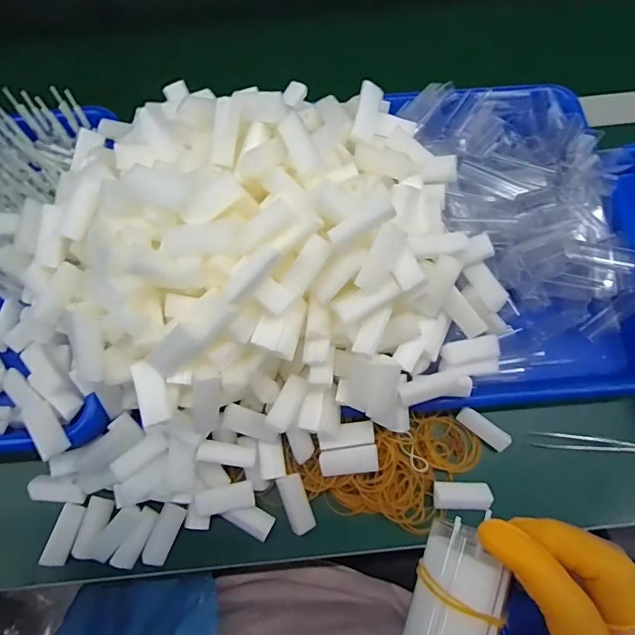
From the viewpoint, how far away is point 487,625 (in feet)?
0.639

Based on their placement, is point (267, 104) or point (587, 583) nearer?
point (587, 583)

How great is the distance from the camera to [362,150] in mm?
377

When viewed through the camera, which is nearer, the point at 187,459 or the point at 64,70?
the point at 187,459

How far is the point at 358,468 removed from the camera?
1.204 ft

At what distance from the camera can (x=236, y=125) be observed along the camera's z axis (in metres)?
0.339

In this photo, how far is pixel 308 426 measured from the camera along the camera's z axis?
1.185 ft

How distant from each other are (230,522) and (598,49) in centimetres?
182.2

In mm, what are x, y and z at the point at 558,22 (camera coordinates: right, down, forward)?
(776, -952, 1490)

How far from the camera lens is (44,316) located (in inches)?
13.60

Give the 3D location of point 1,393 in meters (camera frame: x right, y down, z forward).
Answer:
(-0.269, 0.064, 0.393)

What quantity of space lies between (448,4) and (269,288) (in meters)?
1.651

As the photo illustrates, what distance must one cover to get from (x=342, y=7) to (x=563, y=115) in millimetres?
1332

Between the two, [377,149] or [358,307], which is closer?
[358,307]

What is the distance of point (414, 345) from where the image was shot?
0.351m

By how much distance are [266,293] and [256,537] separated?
0.688ft

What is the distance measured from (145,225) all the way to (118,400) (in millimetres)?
146

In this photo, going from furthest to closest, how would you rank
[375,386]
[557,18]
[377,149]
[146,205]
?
[557,18] → [377,149] → [375,386] → [146,205]

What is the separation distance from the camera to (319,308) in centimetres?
33.1

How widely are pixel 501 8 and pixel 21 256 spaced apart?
1717 millimetres

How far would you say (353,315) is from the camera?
1.062ft

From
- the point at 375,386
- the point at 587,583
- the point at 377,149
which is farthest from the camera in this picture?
the point at 377,149

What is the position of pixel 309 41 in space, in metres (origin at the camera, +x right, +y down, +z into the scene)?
(-0.027, -0.929, 1.554)
